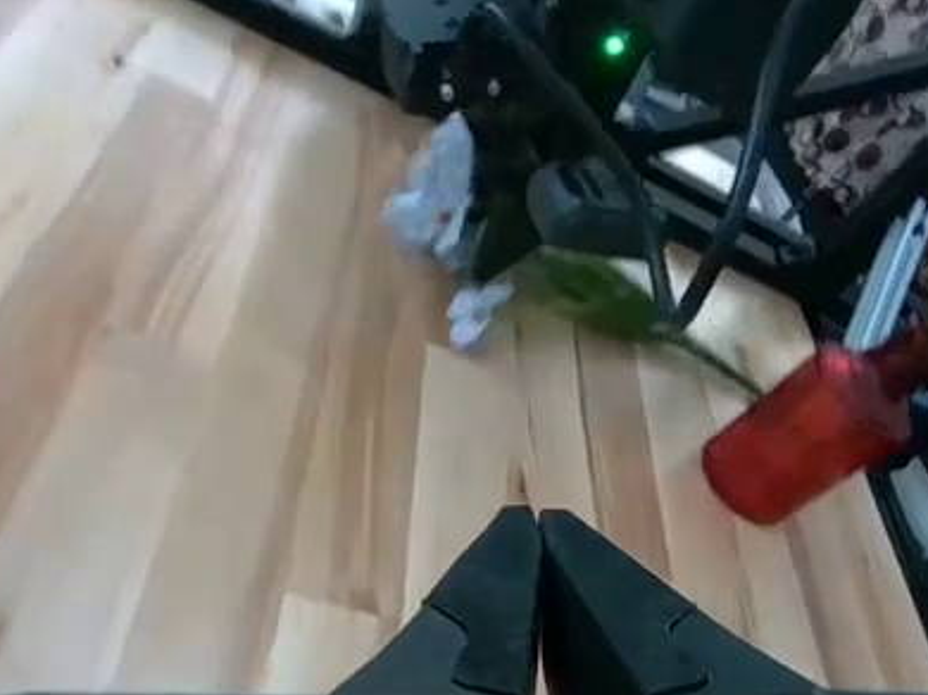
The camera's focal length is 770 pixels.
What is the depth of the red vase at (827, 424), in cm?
36.9
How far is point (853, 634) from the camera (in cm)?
39.5
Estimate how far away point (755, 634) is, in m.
0.362
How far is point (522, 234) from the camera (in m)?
0.372
